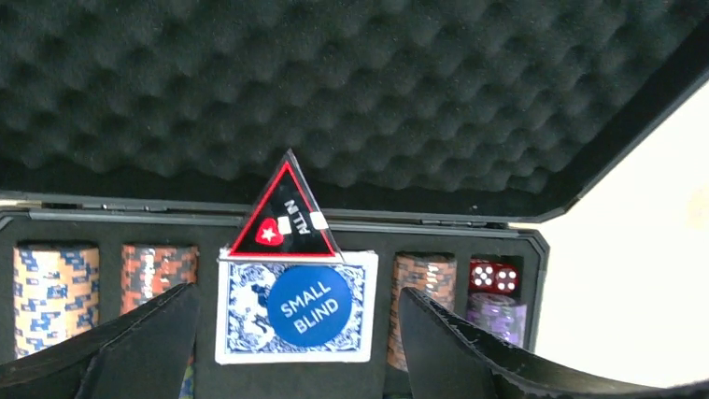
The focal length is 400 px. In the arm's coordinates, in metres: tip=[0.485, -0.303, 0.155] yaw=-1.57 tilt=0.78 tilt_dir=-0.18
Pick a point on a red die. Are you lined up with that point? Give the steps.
Red die: pixel (492, 276)
Where the gripper would land, going straight down: (279, 261)
Error right in the picture ~ 0.143 m
Error up in the picture ~ -0.016 m
Picture right, in the arm's axes = (cos(yaw), sin(yaw)) = (cos(-1.57), sin(-1.57)) = (0.001, -1.000)
Picture up, in the arm's axes = (-sin(yaw), cos(yaw)) = (1.000, 0.001)
Move = error right * picture right + error up * picture up = 0.143 * (0.001, -1.000) + (-0.016) * (1.000, 0.001) = (-0.016, -0.143) m
Goal = tip + move = (0.485, -0.303) + (-0.016, -0.143) = (0.469, -0.446) m
Distance to move = sqrt((-0.016)**2 + (-0.143)**2) = 0.144 m
Lined up (within 0.02 m)? 0.144 >= 0.02, so no
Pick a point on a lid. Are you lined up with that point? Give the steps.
Lid: pixel (457, 109)
Where the gripper would land, going straight down: (279, 261)
Error right in the picture ~ 0.088 m
Error up in the picture ~ 0.080 m
Picture right, in the arm's axes = (cos(yaw), sin(yaw)) = (cos(-1.57), sin(-1.57)) = (0.001, -1.000)
Picture up, in the arm's axes = (-sin(yaw), cos(yaw)) = (1.000, 0.001)
Move = error right * picture right + error up * picture up = 0.088 * (0.001, -1.000) + 0.080 * (1.000, 0.001) = (0.080, -0.088) m
Goal = tip + move = (0.485, -0.303) + (0.080, -0.088) = (0.565, -0.391) m
Distance to move = sqrt(0.080**2 + (-0.088)**2) = 0.119 m
Lined up (within 0.02 m)? 0.119 >= 0.02, so no
